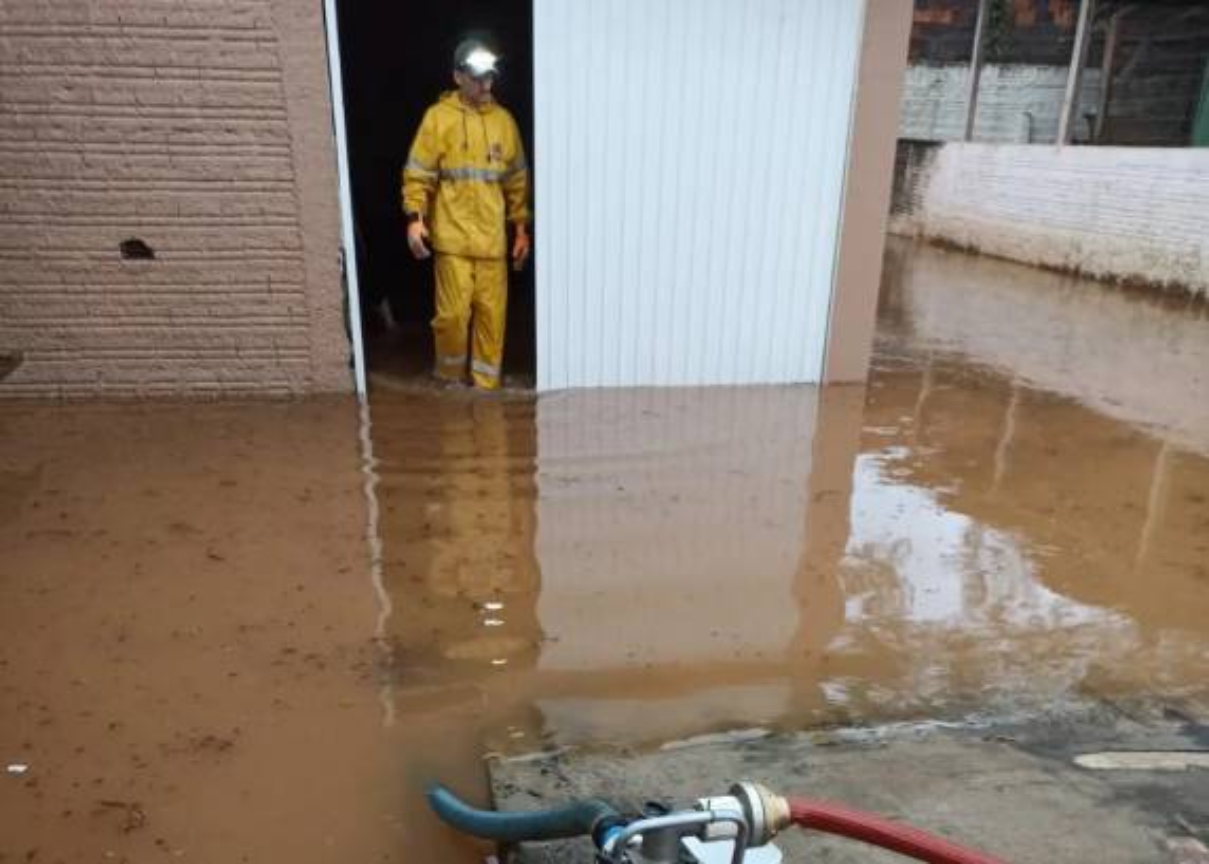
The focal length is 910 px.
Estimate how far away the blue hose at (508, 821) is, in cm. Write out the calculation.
Opposite edges: (427, 797), (617, 815)
Physical span ~ 36.4 cm
Apparent span = sqrt((617 - 427)**2 + (815 - 797)**2) = 191 px
Distance from the camera = focal length * physical span / apparent span = 910 * 36.4 / 191 = 173.4 cm
